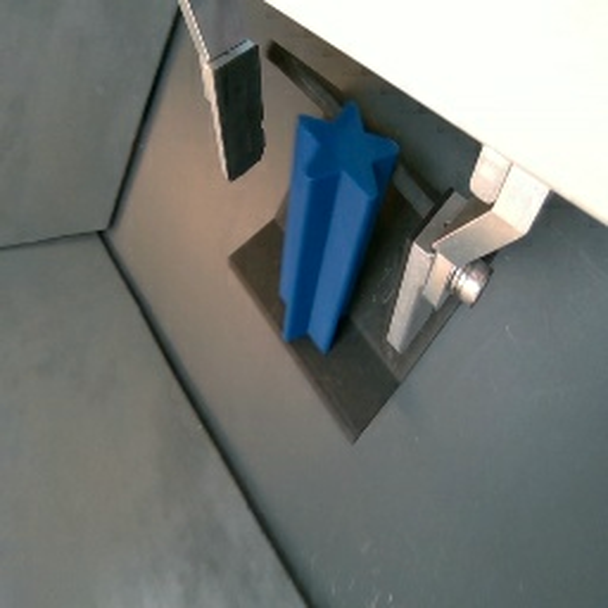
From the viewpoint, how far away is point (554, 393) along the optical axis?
0.615 ft

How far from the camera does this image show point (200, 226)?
310mm

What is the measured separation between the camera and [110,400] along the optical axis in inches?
12.78

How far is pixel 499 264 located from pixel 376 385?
84mm

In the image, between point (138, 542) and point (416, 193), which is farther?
point (138, 542)

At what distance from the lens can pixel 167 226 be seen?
33.2 centimetres

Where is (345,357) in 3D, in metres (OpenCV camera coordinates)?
(0.030, 0.025, 0.227)

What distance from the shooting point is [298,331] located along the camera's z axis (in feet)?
0.725

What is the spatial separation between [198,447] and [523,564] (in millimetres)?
236

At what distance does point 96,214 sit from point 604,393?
1.340 ft

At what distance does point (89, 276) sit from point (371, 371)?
29.4 cm

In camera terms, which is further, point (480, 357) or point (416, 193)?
point (480, 357)

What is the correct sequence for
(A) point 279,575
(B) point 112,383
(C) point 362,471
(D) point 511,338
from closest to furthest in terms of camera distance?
(D) point 511,338
(C) point 362,471
(A) point 279,575
(B) point 112,383

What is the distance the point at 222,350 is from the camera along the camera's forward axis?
31.0cm

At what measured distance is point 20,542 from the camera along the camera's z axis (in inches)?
11.34

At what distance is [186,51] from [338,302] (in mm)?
220

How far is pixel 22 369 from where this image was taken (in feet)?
1.096

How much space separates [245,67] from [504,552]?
0.229 meters

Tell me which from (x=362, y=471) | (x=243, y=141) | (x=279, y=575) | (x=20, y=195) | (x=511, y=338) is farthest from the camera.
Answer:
(x=20, y=195)

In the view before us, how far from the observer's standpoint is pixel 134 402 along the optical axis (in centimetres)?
32.4

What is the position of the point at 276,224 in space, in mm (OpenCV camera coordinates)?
(-14, -42, 260)

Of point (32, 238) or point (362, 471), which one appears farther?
point (32, 238)

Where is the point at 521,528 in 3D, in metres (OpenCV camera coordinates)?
(0.123, 0.093, 0.201)
